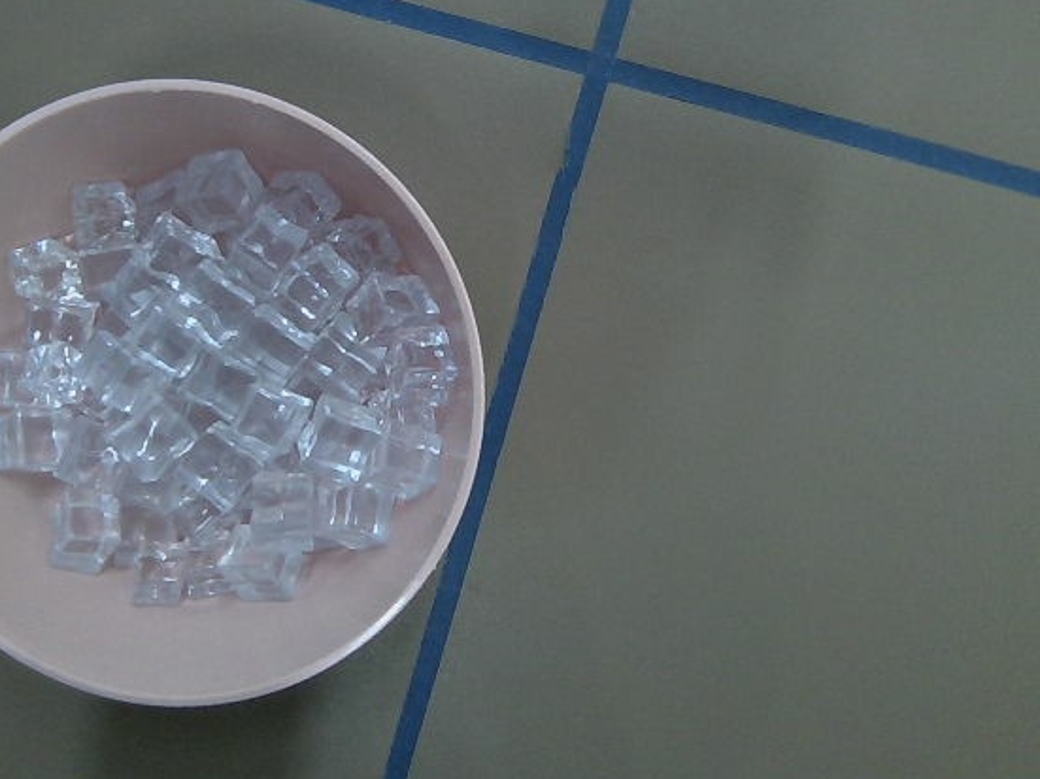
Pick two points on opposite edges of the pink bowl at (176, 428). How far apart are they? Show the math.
Physical span ≈ 20.2 cm
Edges: (176, 80), (176, 704)
Apparent span = 704 - 80 = 624 px
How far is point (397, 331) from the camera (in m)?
0.320
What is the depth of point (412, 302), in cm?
32.1
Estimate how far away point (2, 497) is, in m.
0.328
